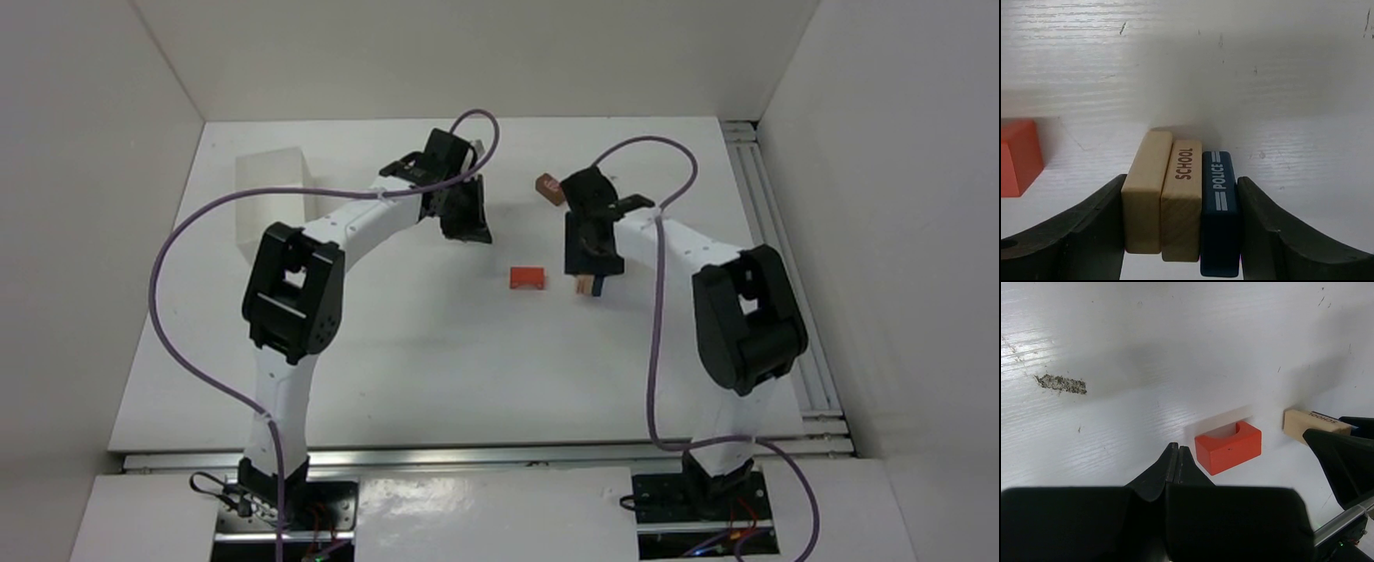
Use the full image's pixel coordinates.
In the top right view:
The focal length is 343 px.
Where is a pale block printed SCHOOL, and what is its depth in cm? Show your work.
Pixel: (1182, 199)
Opposite edges: (1161, 200), (1201, 200)
Size in pixels = 1201 - 1161 = 40 px
Physical size ~ 1.4 cm
Distance from the camera = focal length * physical size / size in pixels = 343 * 1.4 / 40 = 12.0 cm
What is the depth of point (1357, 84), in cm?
17.3
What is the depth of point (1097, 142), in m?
0.182
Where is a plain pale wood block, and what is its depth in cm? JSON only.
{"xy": [1144, 191], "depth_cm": 12.1}
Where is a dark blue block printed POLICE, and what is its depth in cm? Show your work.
Pixel: (1219, 212)
Opposite edges: (1202, 213), (1240, 213)
Size in pixels = 1240 - 1202 = 38 px
Physical size ~ 1.4 cm
Distance from the camera = focal length * physical size / size in pixels = 343 * 1.4 / 38 = 12.6 cm
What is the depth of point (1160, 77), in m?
0.169
